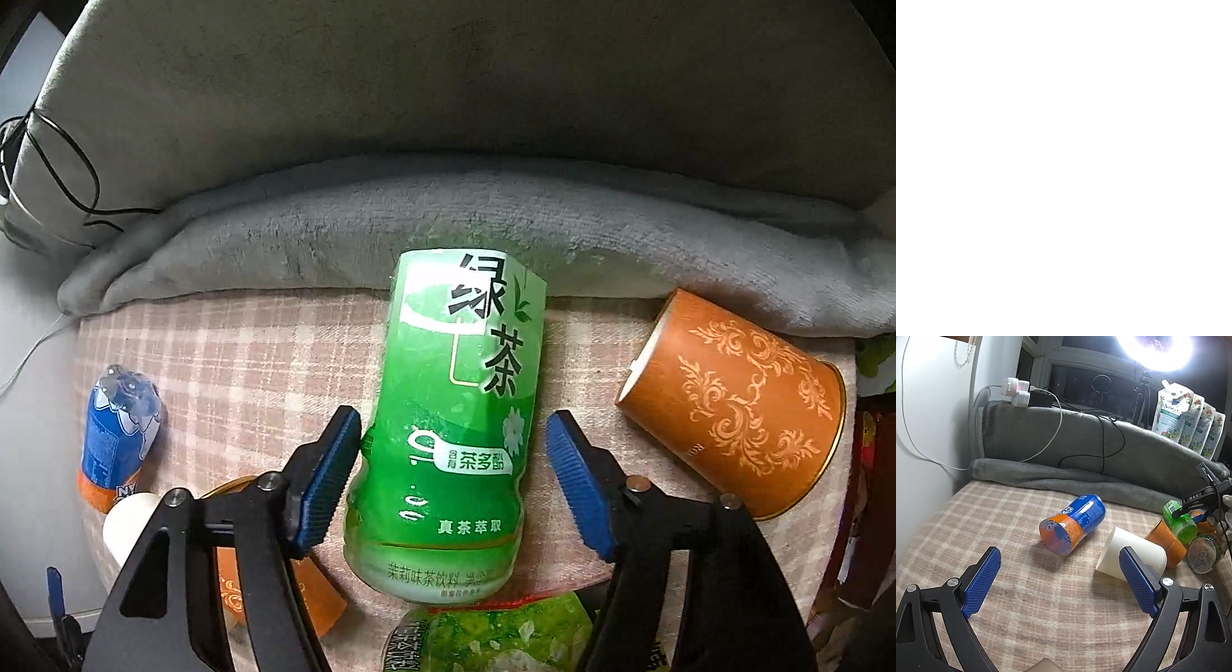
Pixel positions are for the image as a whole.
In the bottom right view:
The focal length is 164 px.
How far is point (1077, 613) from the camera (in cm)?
17.7
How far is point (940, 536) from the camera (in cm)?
23.0
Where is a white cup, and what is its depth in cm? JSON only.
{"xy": [1145, 551], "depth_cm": 19.6}
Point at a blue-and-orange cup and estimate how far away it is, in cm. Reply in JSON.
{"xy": [1073, 523], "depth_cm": 23.6}
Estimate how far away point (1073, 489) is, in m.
0.398
